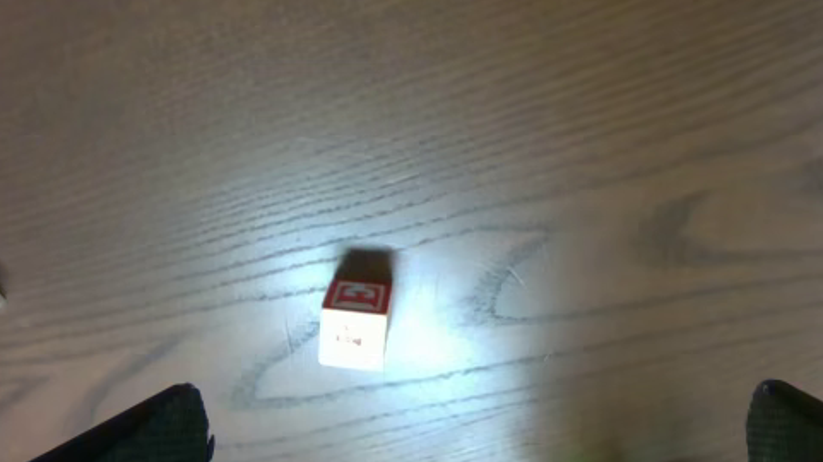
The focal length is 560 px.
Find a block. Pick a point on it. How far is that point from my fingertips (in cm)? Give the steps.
Where the fingertips would meet: pixel (467, 425), depth ~ 9.5 cm
Block: pixel (358, 300), depth ~ 25.7 cm
Ahead = object depth - fingertip depth = 25.7 - 9.5 = 16.2 cm
Right of the fingertips ~ -5.1 cm
Down from the fingertips ~ 0.2 cm
Straight-line distance = sqrt(ahead**2 + right**2 + down**2) = sqrt(16.2**2 + (-5.1)**2 + 0.2**2) = 17.0 cm
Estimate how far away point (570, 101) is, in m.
0.25
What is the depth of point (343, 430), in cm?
31.2
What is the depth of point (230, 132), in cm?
24.6
